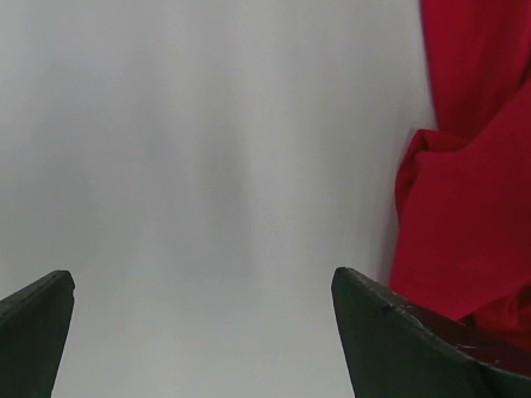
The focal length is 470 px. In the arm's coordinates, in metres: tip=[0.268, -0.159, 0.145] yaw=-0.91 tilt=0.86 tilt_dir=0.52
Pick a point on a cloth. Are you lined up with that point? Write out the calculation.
Cloth: pixel (489, 185)
Spot straight below the gripper: (168, 247)
Offset right in the image ~ 0.194 m
Offset up in the image ~ 0.036 m
Image right, in the arm's axes = (cos(yaw), sin(yaw)) = (cos(-0.91), sin(-0.91)) = (0.614, -0.790)
Image up, in the arm's axes = (-sin(yaw), cos(yaw)) = (0.790, 0.614)
Move = offset right * image right + offset up * image up = 0.194 * (0.614, -0.790) + 0.036 * (0.790, 0.614) = (0.148, -0.131) m
Target = tip + move = (0.268, -0.159) + (0.148, -0.131) = (0.416, -0.290) m
Distance to move = sqrt(0.148**2 + (-0.131)**2) = 0.198 m
Lined up (within 0.02 m)? 0.198 >= 0.02, so no
